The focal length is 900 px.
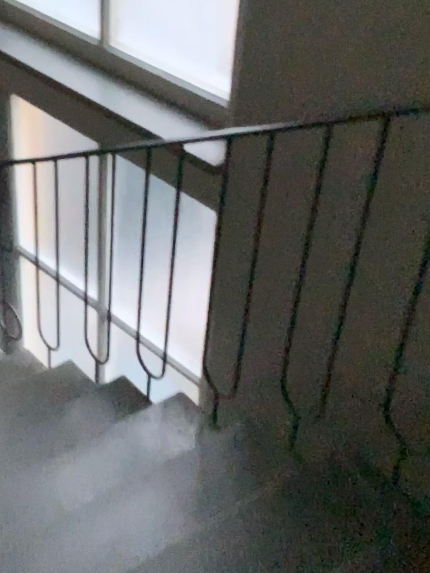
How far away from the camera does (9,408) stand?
119 inches

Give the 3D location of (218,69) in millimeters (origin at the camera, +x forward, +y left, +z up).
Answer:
(2813, -11, 686)

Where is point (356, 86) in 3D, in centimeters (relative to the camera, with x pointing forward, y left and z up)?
(221, -35, 49)

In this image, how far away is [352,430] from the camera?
271 centimetres

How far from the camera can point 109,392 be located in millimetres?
2884

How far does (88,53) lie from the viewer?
323 centimetres

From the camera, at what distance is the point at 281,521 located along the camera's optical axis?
1.92 metres

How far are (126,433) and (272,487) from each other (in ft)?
2.06

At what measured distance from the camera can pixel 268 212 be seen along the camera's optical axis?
2.59 m

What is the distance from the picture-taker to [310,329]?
8.70ft

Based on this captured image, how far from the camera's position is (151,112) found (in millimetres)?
2981

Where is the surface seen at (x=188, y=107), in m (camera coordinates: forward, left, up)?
(2.96, 0.09, 0.60)

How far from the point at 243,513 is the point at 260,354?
73 centimetres

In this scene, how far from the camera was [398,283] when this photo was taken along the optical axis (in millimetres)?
2389
